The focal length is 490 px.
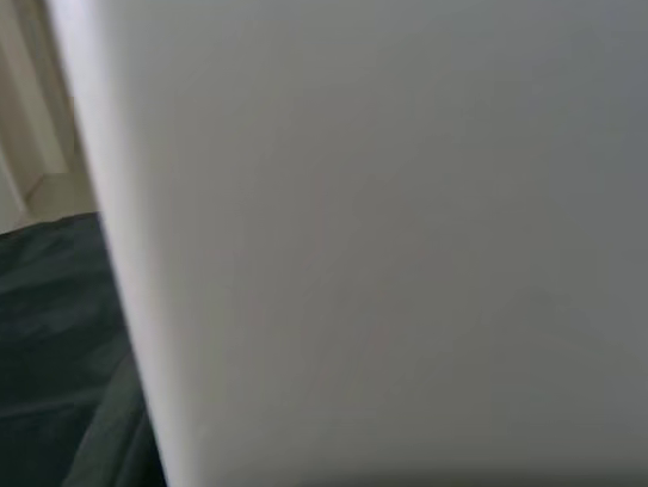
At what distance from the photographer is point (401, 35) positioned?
0.147 feet

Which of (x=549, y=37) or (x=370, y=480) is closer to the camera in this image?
(x=549, y=37)

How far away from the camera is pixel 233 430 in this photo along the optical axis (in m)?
0.063

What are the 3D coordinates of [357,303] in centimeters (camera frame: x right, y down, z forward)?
(0.4, 0.7, 5.5)

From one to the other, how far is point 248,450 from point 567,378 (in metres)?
0.040

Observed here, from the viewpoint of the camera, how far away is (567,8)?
0.043 m

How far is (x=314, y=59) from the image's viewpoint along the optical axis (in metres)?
0.047

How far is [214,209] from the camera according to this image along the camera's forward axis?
0.053m

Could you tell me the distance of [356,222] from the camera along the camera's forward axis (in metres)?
0.052

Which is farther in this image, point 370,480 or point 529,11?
point 370,480

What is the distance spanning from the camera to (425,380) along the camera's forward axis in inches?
2.28

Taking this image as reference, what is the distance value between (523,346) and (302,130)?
34mm

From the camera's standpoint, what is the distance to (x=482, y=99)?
1.81 inches

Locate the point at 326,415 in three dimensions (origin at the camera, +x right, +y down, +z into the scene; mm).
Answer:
(0, 22, 61)

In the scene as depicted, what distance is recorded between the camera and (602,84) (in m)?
0.045

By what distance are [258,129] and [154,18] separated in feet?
0.050

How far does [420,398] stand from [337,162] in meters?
0.030

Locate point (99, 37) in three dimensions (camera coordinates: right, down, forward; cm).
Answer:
(-2.3, -2.1, 4.8)

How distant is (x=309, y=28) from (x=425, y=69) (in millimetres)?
12
